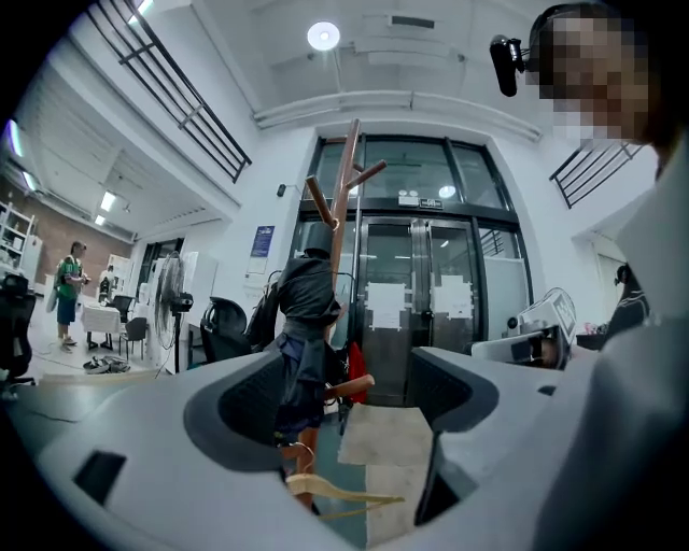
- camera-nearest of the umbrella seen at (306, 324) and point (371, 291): The umbrella seen at (306, 324)
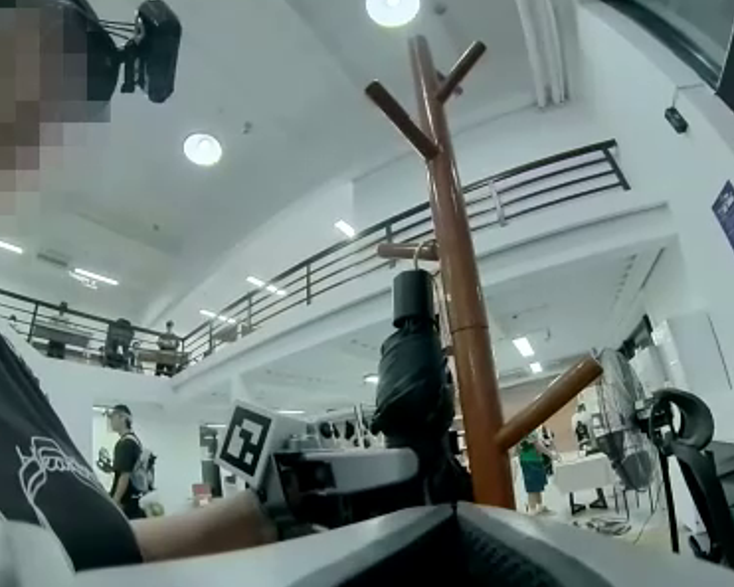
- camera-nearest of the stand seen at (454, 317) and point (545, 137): The stand seen at (454, 317)
